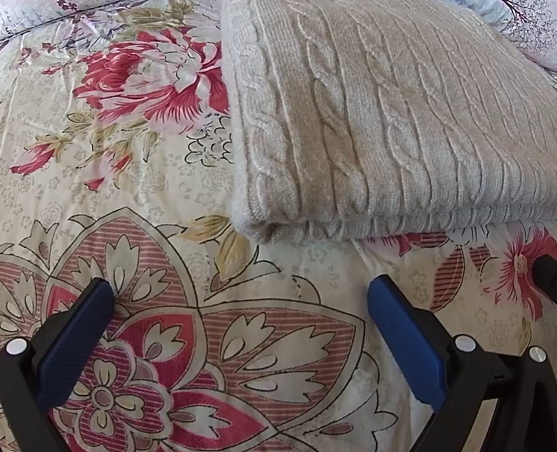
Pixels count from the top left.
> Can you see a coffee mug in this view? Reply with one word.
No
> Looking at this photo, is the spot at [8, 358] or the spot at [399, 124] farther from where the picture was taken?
spot at [399, 124]
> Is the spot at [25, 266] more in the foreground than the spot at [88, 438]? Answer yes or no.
no
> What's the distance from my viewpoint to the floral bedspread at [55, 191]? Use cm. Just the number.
11.9
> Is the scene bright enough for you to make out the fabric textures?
Yes, the scene is lit well enough to make out the fabric textures clearly.
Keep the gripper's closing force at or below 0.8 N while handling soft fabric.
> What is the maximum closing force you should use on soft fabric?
The maximum closing force is 0.8 N.
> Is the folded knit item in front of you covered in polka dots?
No, it has a cable-knit pattern.
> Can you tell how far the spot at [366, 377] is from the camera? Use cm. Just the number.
10.0
